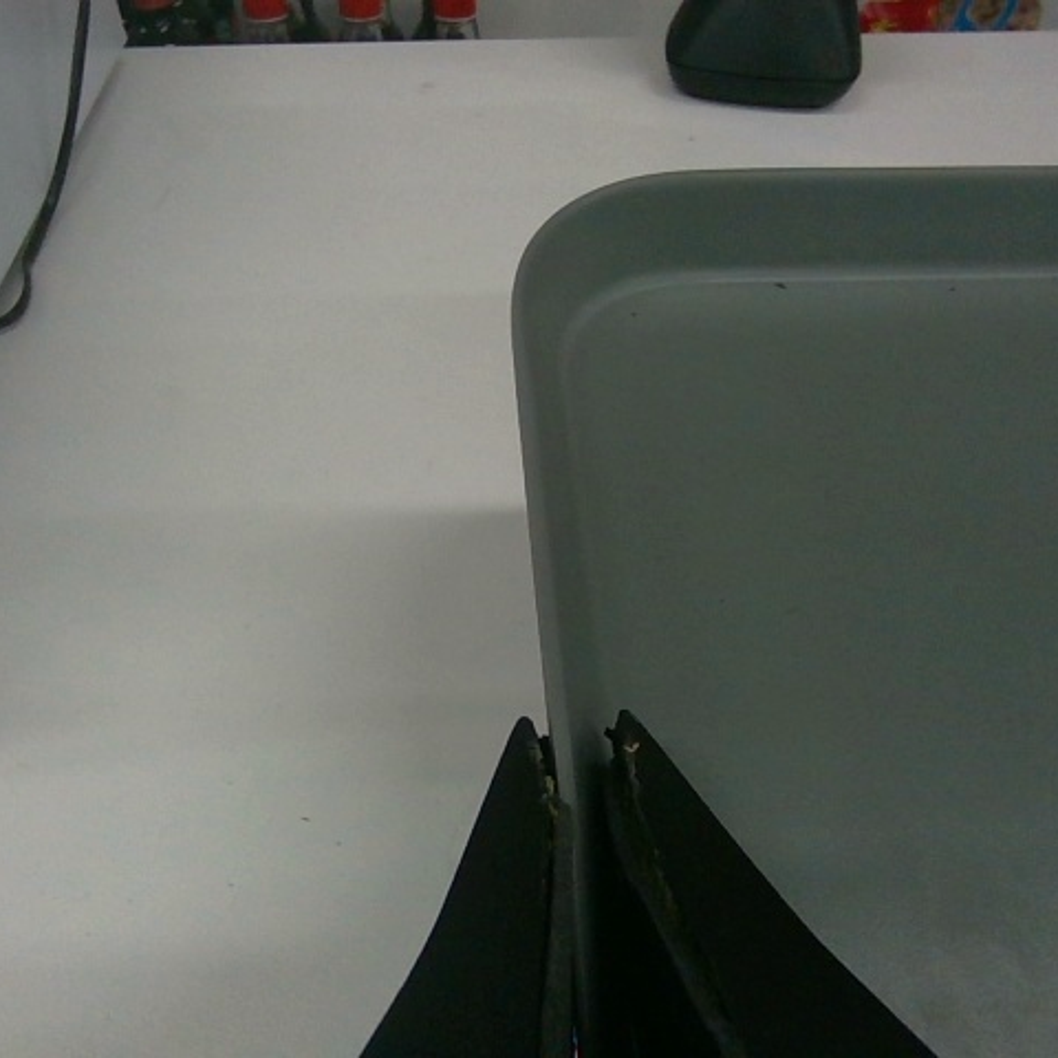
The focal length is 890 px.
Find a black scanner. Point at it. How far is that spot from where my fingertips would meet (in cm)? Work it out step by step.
Where the fingertips would meet: pixel (569, 749), depth ≈ 10.0 cm
Black scanner: pixel (763, 47), depth ≈ 42.3 cm
Forward = object depth − fingertip depth = 42.3 − 10.0 = 32.3 cm
Right of the fingertips ≈ 12.1 cm
Down from the fingertips ≈ -26.3 cm
Straight-line distance = √(forward² + right² + down²) = √(32.3² + 12.1² + (-26.3)²) = 43.4 cm
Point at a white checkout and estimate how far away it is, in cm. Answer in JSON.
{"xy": [206, 439], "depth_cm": 27.6}
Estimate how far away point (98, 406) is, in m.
0.286
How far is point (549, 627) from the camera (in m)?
0.106
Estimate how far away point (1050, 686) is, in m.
0.111
